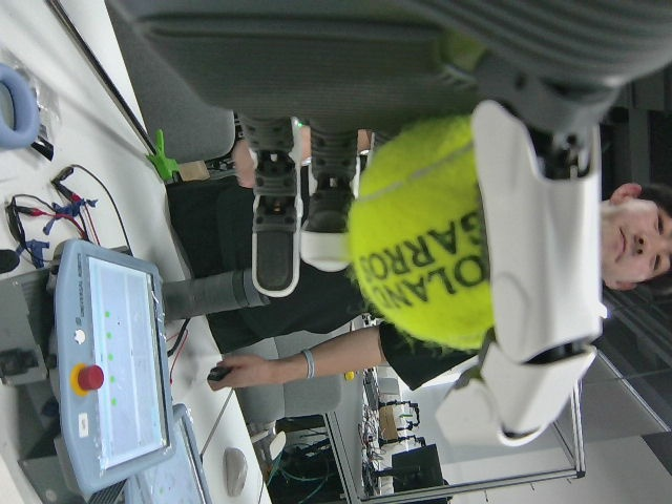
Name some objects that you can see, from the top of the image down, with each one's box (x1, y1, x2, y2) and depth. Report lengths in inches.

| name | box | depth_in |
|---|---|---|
| blue tape roll | [0, 63, 40, 149] | 25.4 |
| green clamp | [146, 129, 178, 181] | 46.5 |
| gray computer mouse | [224, 447, 248, 497] | 44.3 |

